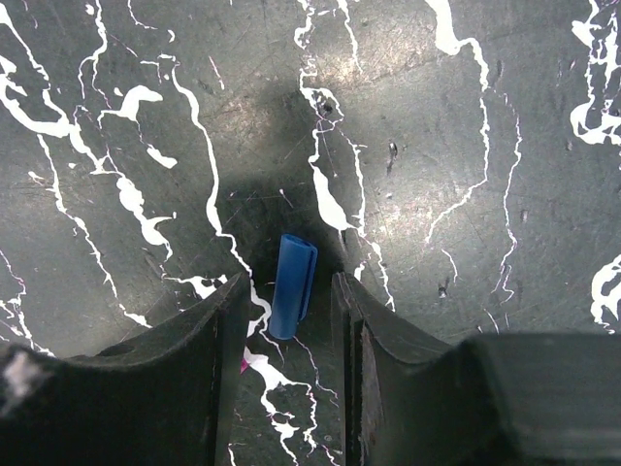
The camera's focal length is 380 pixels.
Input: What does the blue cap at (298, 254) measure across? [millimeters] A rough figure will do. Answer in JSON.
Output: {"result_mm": 14}
